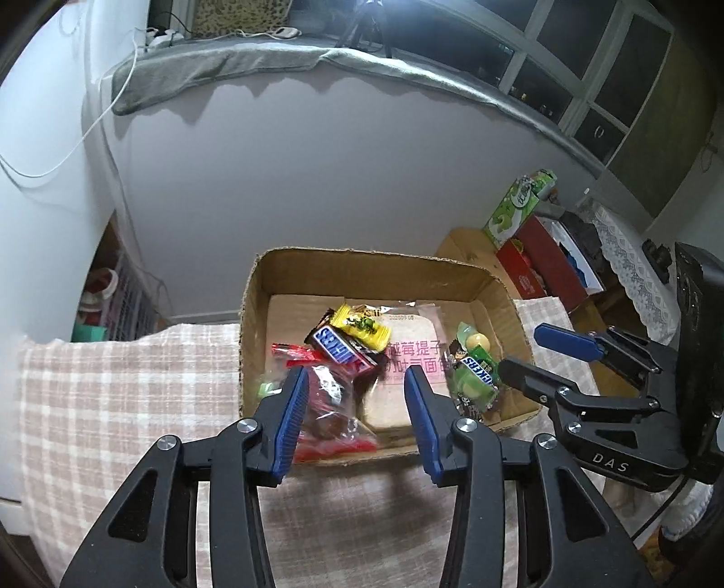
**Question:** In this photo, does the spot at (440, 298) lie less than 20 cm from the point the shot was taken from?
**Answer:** No.

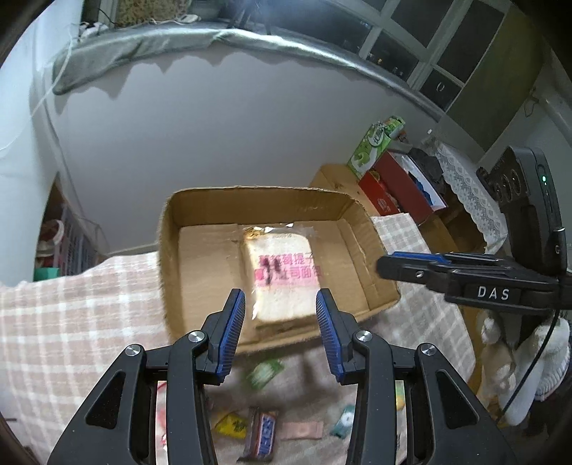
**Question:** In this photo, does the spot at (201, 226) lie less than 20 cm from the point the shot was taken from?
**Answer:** No.

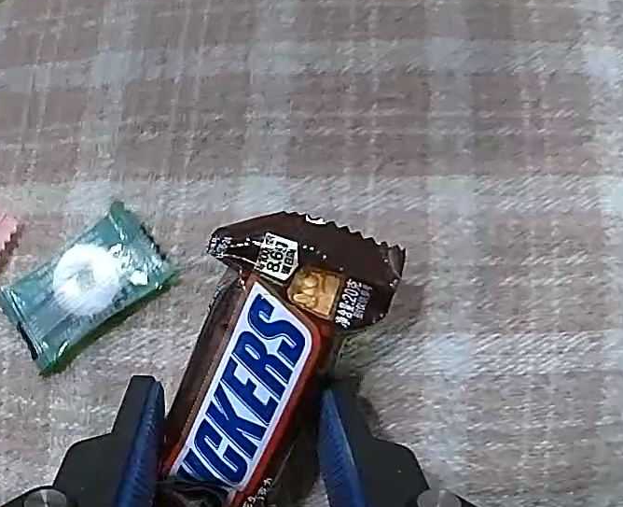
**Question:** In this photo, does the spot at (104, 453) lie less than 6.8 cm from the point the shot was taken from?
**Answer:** No.

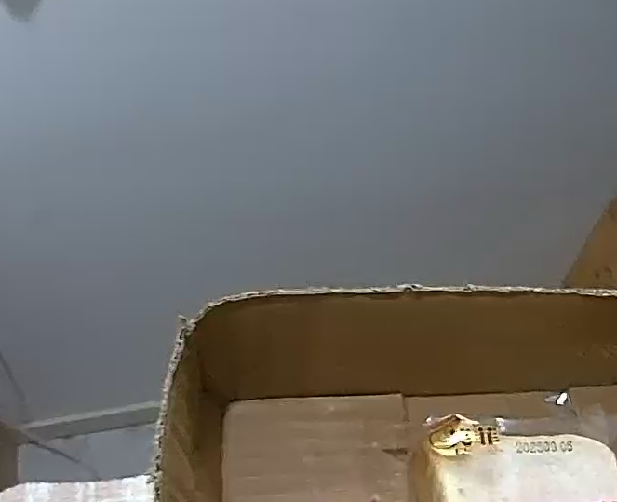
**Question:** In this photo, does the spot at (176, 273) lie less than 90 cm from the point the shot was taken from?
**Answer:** Yes.

